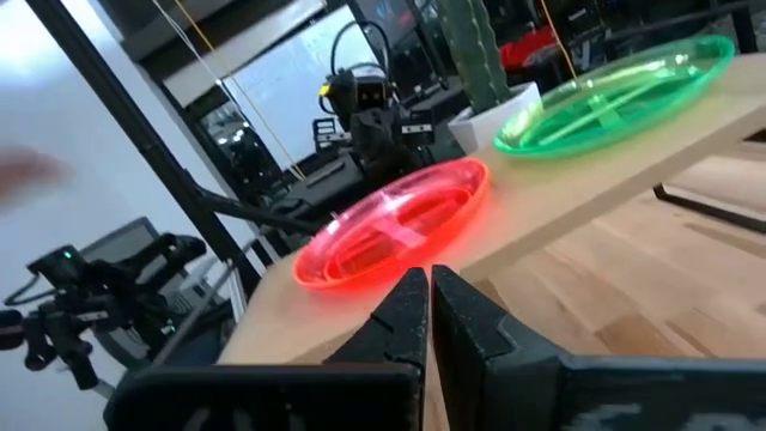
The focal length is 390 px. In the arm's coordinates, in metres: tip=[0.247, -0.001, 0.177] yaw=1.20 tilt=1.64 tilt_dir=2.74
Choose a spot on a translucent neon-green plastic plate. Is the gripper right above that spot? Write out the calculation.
Translucent neon-green plastic plate: pixel (611, 103)
Where the gripper would land: (500, 410)
Gap right in the image ≈ 0.160 m
Gap up in the image ≈ 0.207 m
Image right, in the arm's axes = (cos(yaw), sin(yaw)) = (cos(1.20), sin(1.20)) = (0.362, 0.932)
Image up, in the arm's axes = (-sin(yaw), cos(yaw)) = (-0.932, 0.362)
Move = gap right · image right + gap up · image up = 0.160 · (0.362, 0.932) + 0.207 · (-0.932, 0.362) = (-0.135, 0.224) m
Goal = tip + move = (0.247, -0.001) + (-0.135, 0.224) = (0.112, 0.223) m
Length of the move = √((-0.135)² + 0.224²) = 0.262 m
Lined up (within 0.02 m)? 0.262 ≥ 0.02, so no
